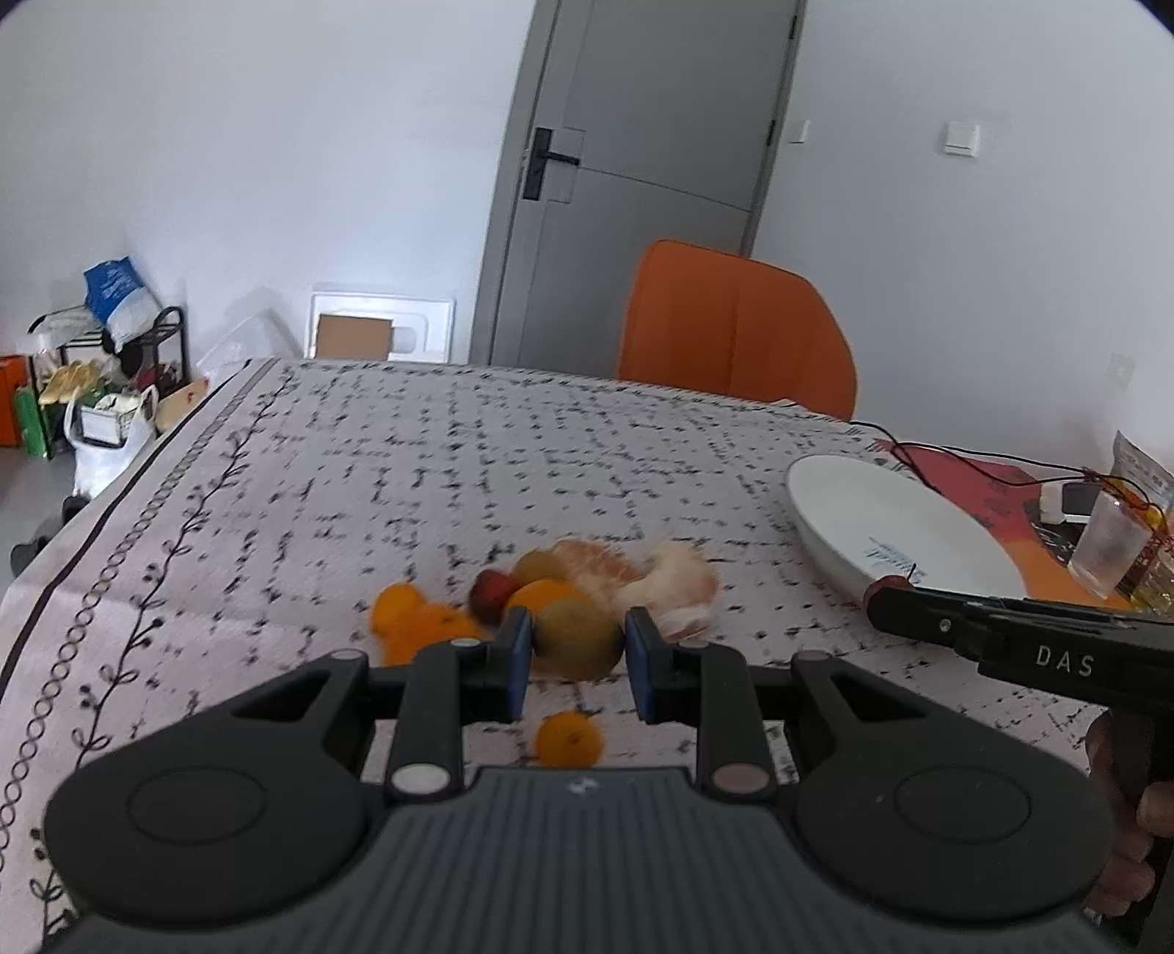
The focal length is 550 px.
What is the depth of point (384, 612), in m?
0.214
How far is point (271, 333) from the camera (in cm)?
136.9
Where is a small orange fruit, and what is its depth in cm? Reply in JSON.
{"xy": [401, 597], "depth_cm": 21.8}
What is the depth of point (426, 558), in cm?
26.7
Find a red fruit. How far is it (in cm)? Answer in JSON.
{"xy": [491, 591], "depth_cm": 23.4}
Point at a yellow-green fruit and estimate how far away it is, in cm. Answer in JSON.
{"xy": [540, 564], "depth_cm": 25.7}
